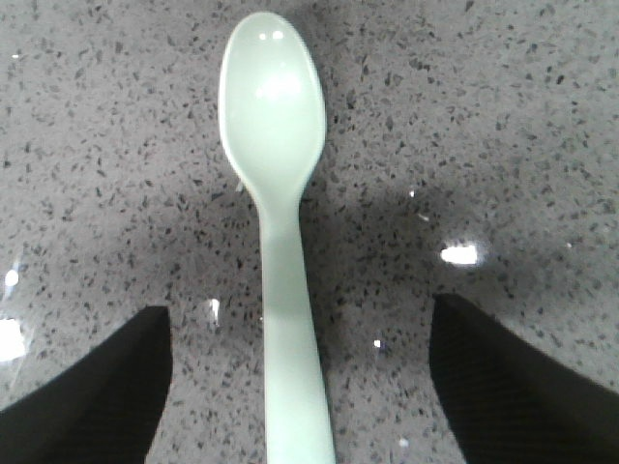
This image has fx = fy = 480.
Query: Work out which of the surface at [370, 277] and the surface at [572, 438] is closer to the camera.
Result: Pretty sure it's the surface at [572, 438].
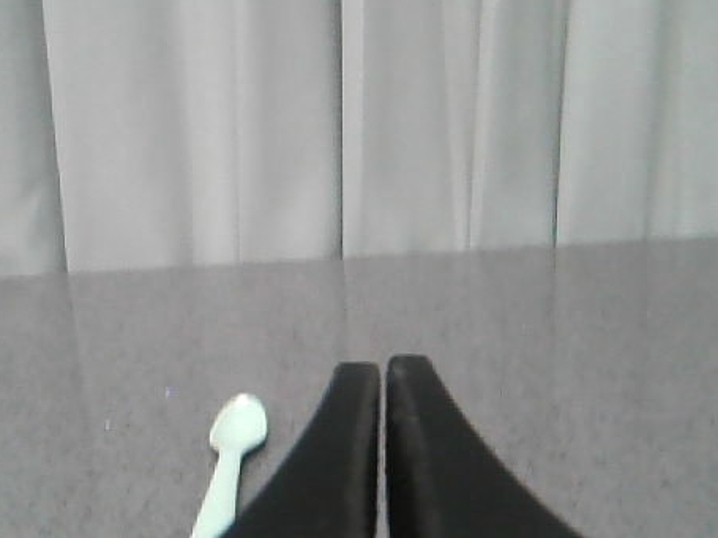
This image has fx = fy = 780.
Query: Work out which of the surface at [482, 336] and the surface at [351, 114] is closer to the camera.
Result: Pretty sure it's the surface at [482, 336].
